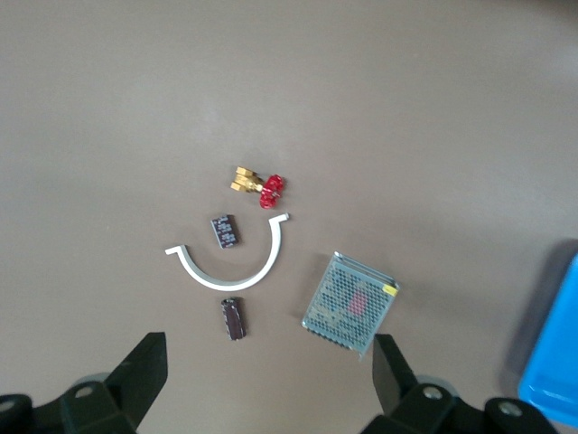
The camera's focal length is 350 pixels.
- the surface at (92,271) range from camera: 23.0 in
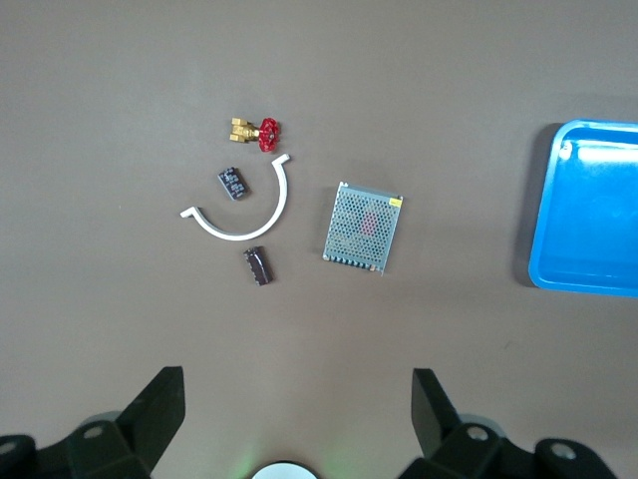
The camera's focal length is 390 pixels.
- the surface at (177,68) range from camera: 23.8 in
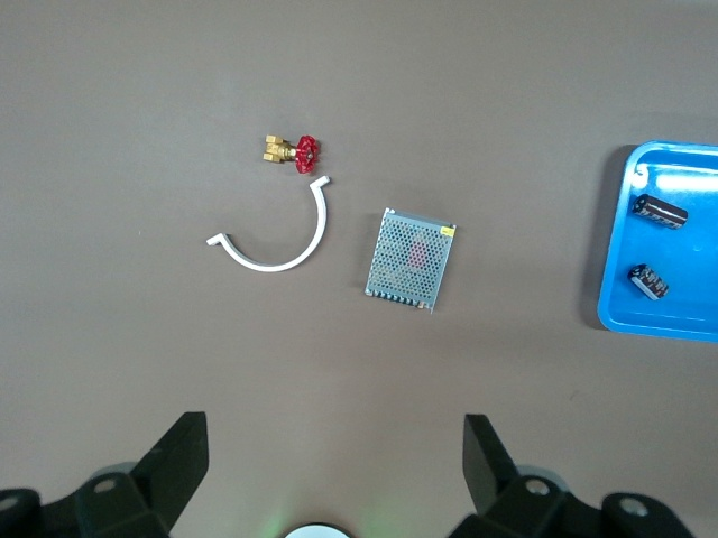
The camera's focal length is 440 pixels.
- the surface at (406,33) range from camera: 23.2 in
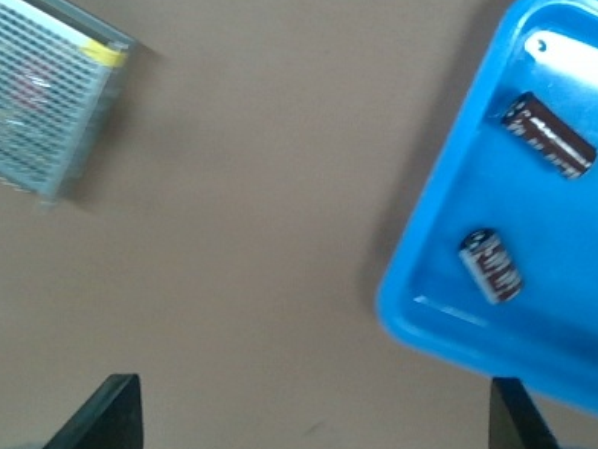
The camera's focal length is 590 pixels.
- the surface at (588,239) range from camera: 16.4 in
